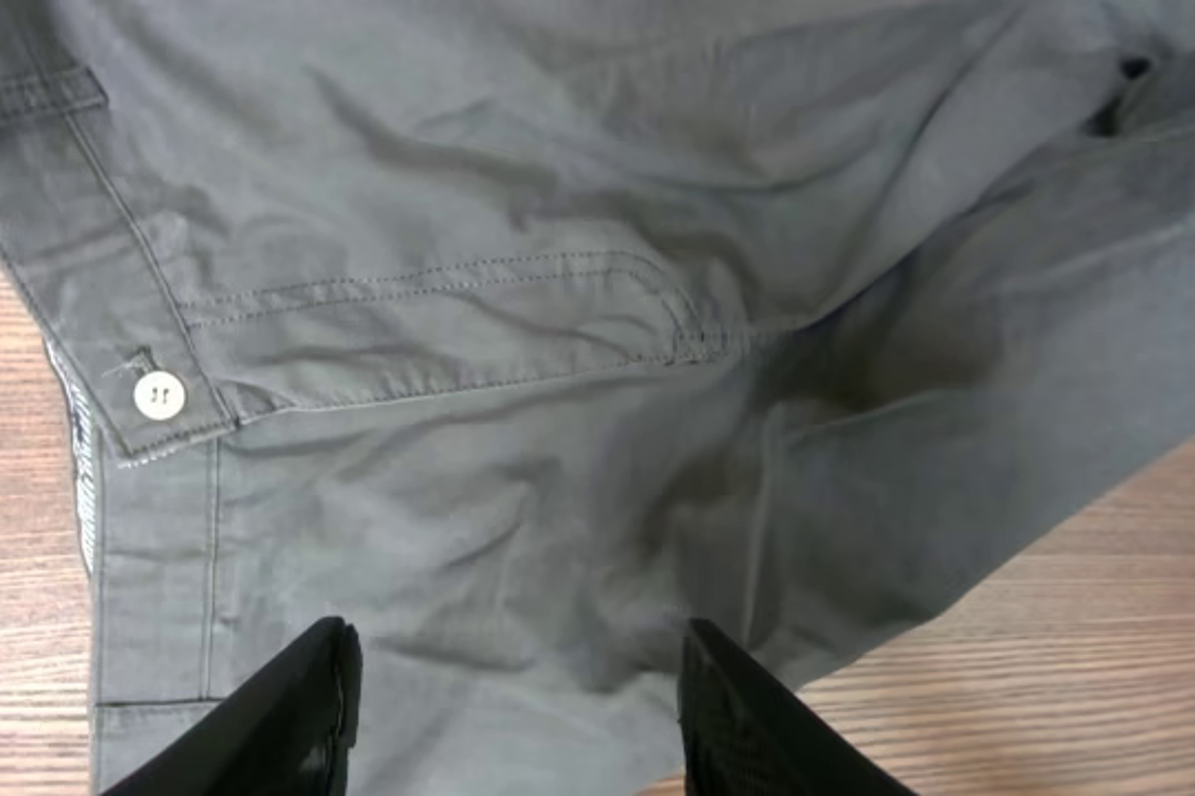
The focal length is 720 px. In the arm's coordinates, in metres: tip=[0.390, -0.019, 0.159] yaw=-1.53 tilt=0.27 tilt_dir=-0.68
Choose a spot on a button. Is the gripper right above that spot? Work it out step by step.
Button: at (158, 394)
Spot straight below the gripper: (433, 377)
Error right in the image ≈ -0.089 m
Error up in the image ≈ 0.000 m
Image right, in the arm's axes = (cos(yaw), sin(yaw)) = (cos(-1.53), sin(-1.53)) = (0.041, -0.999)
Image up, in the arm's axes = (-sin(yaw), cos(yaw)) = (0.999, 0.041)
Move = error right × image right + error up × image up = -0.089 × (0.041, -0.999) + 0.000 × (0.999, 0.041) = (-0.004, 0.089) m
New position = tip + move = (0.390, -0.019) + (-0.004, 0.089) = (0.386, 0.070) m
Distance to move = √((-0.004)² + 0.089²) = 0.089 m
Lined up (within 0.02 m)? 0.089 ≥ 0.02, so no
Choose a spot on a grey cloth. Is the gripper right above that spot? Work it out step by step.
Grey cloth: at (676, 308)
Spot straight below the gripper: (433, 377)
Error right in the image ≈ 0.090 m
Error up in the image ≈ 0.023 m
Image right, in the arm's axes = (cos(yaw), sin(yaw)) = (cos(-1.53), sin(-1.53)) = (0.041, -0.999)
Image up, in the arm's axes = (-sin(yaw), cos(yaw)) = (0.999, 0.041)
Move = error right × image right + error up × image up = 0.090 × (0.041, -0.999) + 0.023 × (0.999, 0.041) = (0.027, -0.089) m
New position = tip + move = (0.390, -0.019) + (0.027, -0.089) = (0.417, -0.108) m
Distance to move = √(0.027² + (-0.089)²) = 0.093 m
Lined up (within 0.02 m)? 0.093 ≥ 0.02, so no
